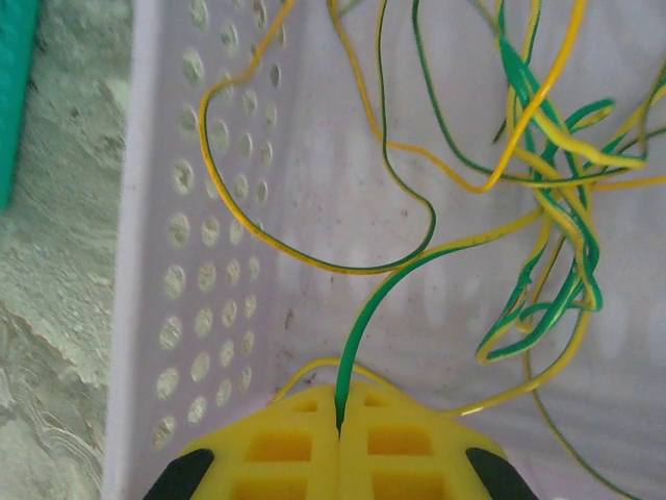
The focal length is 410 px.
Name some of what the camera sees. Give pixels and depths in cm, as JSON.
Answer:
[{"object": "lilac basket", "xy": [208, 260], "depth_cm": 12.7}]

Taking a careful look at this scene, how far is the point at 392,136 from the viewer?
0.16 m

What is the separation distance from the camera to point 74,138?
8.07 inches

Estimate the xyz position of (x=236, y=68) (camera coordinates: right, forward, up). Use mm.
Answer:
(-31, 127, 57)

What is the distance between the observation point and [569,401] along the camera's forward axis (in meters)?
0.15

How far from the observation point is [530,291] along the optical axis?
14.7 centimetres

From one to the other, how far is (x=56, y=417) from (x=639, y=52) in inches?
12.12

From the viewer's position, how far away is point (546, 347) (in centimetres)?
14.7

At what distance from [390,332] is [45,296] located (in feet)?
0.61

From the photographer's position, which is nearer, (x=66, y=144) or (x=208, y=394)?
(x=208, y=394)

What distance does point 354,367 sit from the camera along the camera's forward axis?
0.17 meters

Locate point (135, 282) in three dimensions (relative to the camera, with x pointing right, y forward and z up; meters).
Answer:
(-0.050, 0.101, -0.008)

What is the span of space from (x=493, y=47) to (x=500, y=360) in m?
0.12

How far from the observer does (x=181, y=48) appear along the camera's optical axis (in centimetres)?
10.4

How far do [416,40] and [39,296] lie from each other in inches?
8.91

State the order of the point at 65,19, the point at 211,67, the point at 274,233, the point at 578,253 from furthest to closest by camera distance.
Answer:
1. the point at 65,19
2. the point at 274,233
3. the point at 578,253
4. the point at 211,67

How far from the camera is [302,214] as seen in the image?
0.17 m

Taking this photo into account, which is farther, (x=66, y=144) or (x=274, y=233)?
(x=66, y=144)
